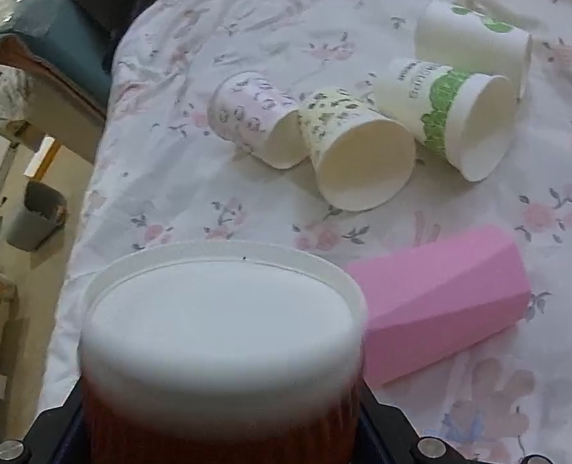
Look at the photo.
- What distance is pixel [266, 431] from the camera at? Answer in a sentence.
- From where the picture was taken, pixel [266, 431] is about 68 mm away.
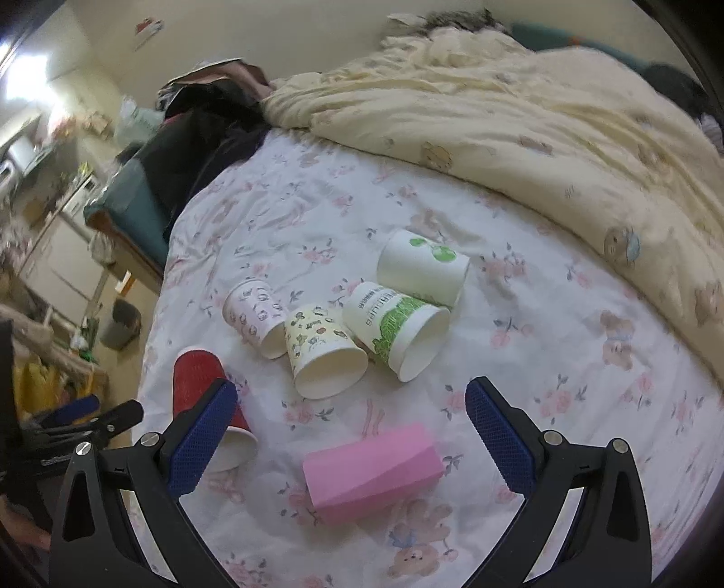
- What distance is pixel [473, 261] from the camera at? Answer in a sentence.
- From where the picture was taken, pixel [473, 261] is about 287 mm away.
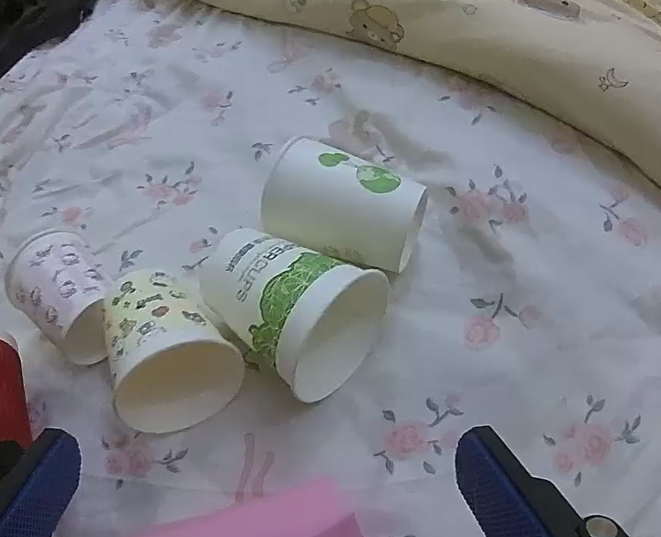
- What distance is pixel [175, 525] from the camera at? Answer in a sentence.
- From where the picture was taken, pixel [175, 525] is about 166 mm away.
